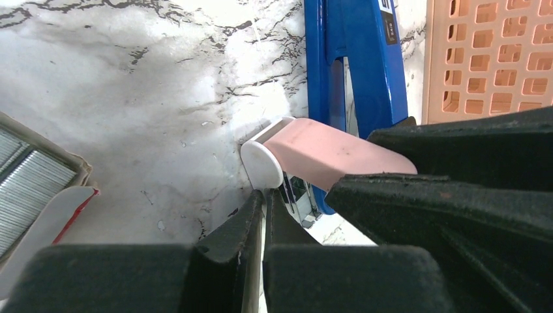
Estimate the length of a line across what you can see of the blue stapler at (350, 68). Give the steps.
Physical span: about 5.1 cm
Opposite edges: (307, 70), (402, 66)
Span in the image = sqrt((402 - 307)^2 + (70 - 66)^2) = 95 px
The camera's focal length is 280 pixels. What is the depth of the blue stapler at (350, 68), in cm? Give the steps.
Depth = focal length * physical span / span in the image = 280 * 5.1 / 95 = 15.0 cm
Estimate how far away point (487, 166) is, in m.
0.092
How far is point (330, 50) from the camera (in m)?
0.157
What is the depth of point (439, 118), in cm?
29.9
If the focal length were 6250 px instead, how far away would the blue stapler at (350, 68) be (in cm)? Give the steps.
Depth = focal length * physical span / span in the image = 6250 * 5.1 / 95 = 335.5 cm
